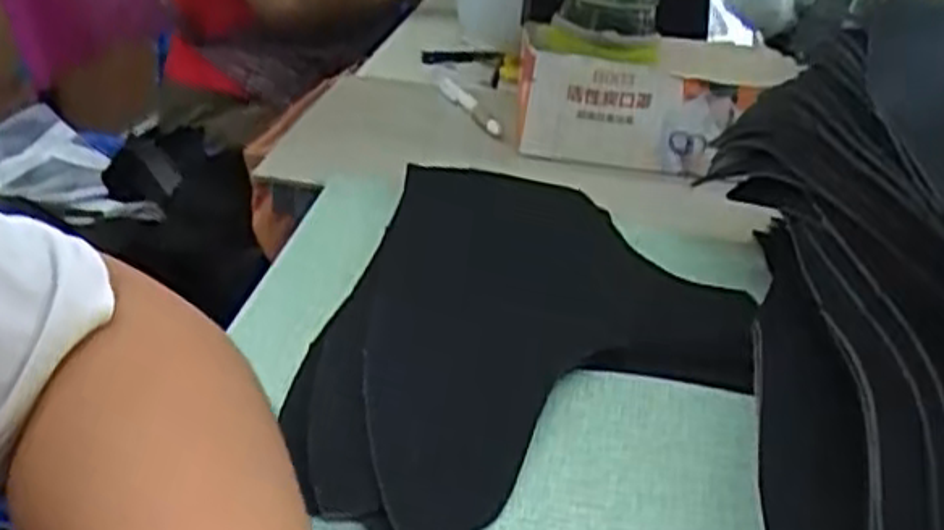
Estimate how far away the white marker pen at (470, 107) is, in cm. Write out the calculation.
Edges: (438, 78), (503, 135)
True span parallel to the image plane ~ 6.6 cm
Span in pixels = sqrt((503 - 438)**2 + (135 - 78)**2) = 86 px
Focal length ~ 970 px
Distance from the camera = focal length * true span / span in pixels = 970 * 6.6 / 86 = 74.4 cm
